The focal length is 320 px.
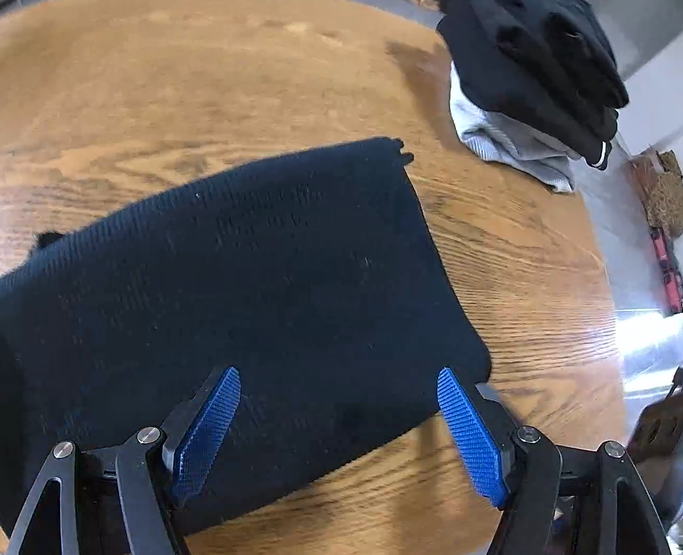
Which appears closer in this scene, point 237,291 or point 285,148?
point 237,291

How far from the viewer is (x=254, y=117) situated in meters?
0.237

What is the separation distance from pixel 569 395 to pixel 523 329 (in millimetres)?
100

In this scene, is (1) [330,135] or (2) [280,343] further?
(1) [330,135]

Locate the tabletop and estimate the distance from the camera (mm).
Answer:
(185, 74), 232 mm

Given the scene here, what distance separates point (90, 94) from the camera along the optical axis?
0.195m

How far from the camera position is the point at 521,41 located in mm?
189

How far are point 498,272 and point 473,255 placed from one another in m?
0.032

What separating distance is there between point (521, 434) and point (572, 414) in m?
0.284

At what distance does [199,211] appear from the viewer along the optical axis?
0.543ft

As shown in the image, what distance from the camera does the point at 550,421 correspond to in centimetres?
23.8

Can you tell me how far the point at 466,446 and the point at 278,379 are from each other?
0.103 meters

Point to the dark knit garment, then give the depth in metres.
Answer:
(216, 290), 0.160 metres

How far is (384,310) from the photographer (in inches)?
7.53

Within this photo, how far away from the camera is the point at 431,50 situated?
377 mm

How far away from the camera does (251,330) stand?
16.1 centimetres

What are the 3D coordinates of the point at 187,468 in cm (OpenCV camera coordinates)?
(-3.8, 4.8, 6.3)

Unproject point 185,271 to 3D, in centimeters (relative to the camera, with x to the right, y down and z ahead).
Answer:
(-8.2, -0.3, 15.6)
